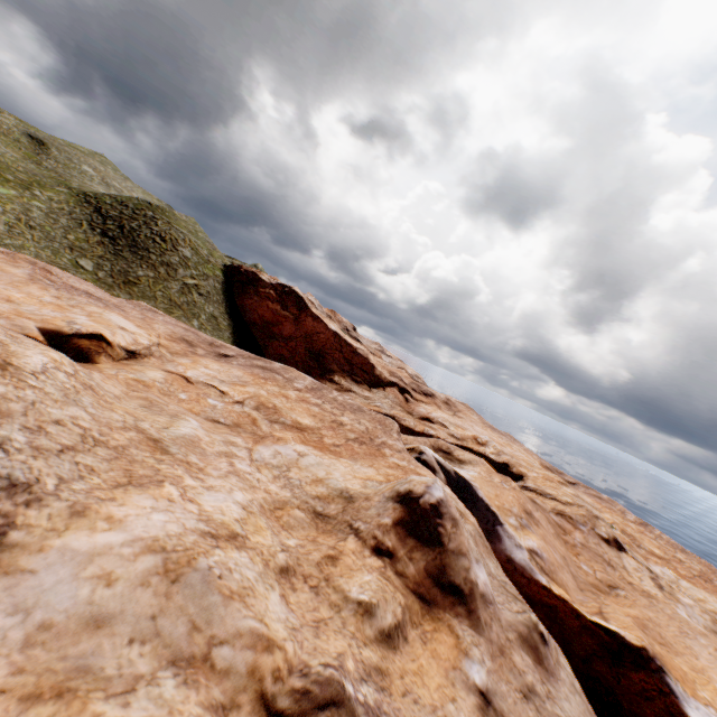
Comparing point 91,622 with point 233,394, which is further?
point 233,394

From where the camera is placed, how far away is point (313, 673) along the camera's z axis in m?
7.84

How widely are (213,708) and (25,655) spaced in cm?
320

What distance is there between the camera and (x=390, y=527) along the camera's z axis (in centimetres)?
1405

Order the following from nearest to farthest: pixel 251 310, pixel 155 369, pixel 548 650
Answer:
1. pixel 548 650
2. pixel 155 369
3. pixel 251 310

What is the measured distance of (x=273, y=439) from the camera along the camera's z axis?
1886 cm

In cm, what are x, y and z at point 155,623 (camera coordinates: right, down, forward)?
(-404, 527, 712)

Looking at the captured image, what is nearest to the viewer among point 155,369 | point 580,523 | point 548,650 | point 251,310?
point 548,650

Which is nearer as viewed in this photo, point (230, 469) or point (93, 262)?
point (230, 469)

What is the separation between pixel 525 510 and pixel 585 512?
10.2 metres

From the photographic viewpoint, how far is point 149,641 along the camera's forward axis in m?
6.86

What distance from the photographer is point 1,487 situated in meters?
7.88

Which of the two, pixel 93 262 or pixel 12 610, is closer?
pixel 12 610

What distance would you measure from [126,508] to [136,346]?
49.3ft

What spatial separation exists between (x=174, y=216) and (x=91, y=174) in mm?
27840

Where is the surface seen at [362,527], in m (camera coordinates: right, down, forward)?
(0.15, 6.60, 14.04)

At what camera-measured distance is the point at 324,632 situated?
9258 mm

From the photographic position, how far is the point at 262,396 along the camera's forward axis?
23.2 metres

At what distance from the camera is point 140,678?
20.4 ft

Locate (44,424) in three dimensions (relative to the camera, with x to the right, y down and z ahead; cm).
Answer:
(-890, 186, 1015)

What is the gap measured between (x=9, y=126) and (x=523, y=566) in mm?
85894

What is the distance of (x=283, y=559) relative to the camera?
36.0ft

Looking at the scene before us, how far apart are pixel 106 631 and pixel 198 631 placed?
167 cm
